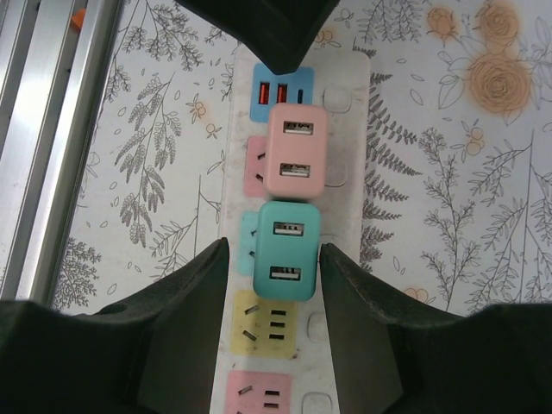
<question>What distance separates the point at (470,83) from the teal plug located at (287,250)? Roughly is fine.</question>
<answer>18 centimetres</answer>
<question>Please compute the straight-line distance between the point at (232,15) and the point at (221,278). Roughly is fine.</question>
<answer>10 centimetres</answer>
<question>Need depth of the teal plug located at (287,250) from the camera. Roughly is fine.</question>
<answer>14 centimetres</answer>
<question>Camera-to-point at (267,339) range? Roughly is fine.</question>
<answer>18 centimetres</answer>
<question>the depth at the point at (358,278)? Roughly is fine.</question>
<answer>10 centimetres</answer>
<question>What is the range offset of the point at (470,83) behind the point at (494,399)? Roughly is fine.</question>
<answer>19 centimetres</answer>
<question>Give me the range from the camera to the point at (221,278). Roughly is fine.</question>
<answer>13 centimetres</answer>
<question>How far do you reckon the point at (267,339) is from the point at (494,399)? Roughly is fine.</question>
<answer>15 centimetres</answer>
